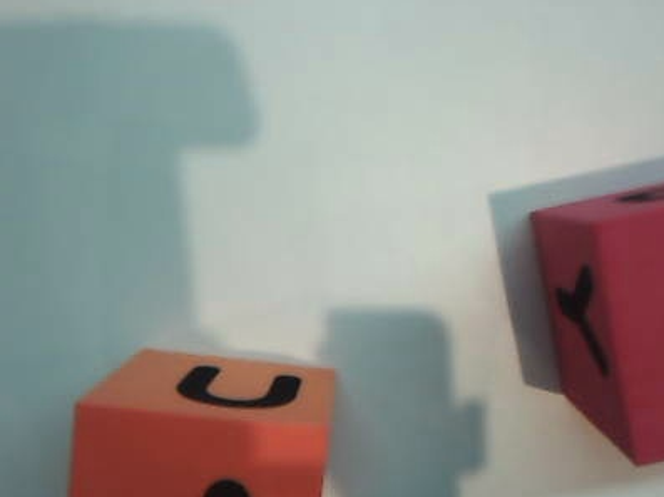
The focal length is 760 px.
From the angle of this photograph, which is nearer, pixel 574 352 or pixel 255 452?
pixel 255 452

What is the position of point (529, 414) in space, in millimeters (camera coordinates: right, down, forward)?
(53, 44, 200)

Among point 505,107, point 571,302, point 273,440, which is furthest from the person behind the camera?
point 505,107

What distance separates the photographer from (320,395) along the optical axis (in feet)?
0.569

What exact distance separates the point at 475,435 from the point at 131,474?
0.093 m

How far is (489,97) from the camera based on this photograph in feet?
0.642

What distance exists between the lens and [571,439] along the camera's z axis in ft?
0.657

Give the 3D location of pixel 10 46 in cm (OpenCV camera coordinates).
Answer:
(-8.1, -5.1, 19.9)

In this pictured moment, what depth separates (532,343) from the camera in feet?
0.653

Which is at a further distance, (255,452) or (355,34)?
(355,34)

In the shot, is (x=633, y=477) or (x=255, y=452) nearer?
(x=255, y=452)

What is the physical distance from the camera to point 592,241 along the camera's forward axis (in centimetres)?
15.2

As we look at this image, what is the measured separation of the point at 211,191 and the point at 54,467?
86 millimetres

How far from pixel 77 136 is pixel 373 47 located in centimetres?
7.9

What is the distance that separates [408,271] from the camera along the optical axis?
0.199 meters

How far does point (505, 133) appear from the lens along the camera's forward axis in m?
0.196

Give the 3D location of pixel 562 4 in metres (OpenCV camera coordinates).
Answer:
(0.058, -0.061, 0.194)

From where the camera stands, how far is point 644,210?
0.149m

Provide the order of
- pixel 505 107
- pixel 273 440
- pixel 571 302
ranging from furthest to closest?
pixel 505 107, pixel 571 302, pixel 273 440

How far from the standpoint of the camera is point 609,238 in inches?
5.85

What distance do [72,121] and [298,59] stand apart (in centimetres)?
6.0

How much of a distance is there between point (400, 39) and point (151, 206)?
3.04 inches

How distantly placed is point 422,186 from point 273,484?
0.086m
